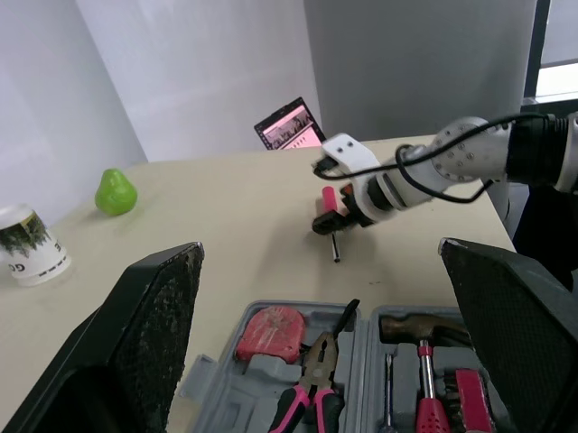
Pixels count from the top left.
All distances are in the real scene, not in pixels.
| point (181, 259)–point (256, 281) distance | 356 millimeters. |
| point (256, 281) camera distance | 433 millimeters. |
| depth reading for point (181, 259) | 84 millimeters. |
